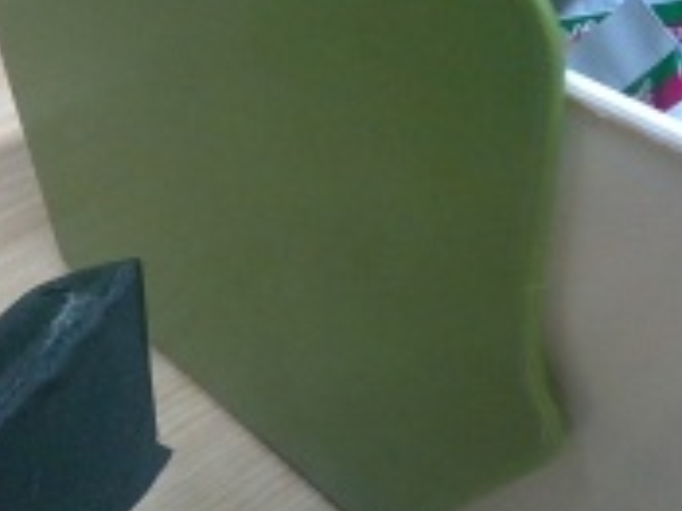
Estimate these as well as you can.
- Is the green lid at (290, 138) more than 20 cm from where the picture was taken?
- No
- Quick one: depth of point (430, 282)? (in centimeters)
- 11.6 cm
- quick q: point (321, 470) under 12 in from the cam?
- Yes
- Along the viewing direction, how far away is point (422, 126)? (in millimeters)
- 102 mm
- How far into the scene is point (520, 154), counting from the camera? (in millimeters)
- 90 mm
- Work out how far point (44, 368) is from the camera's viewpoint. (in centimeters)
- 7.7 cm
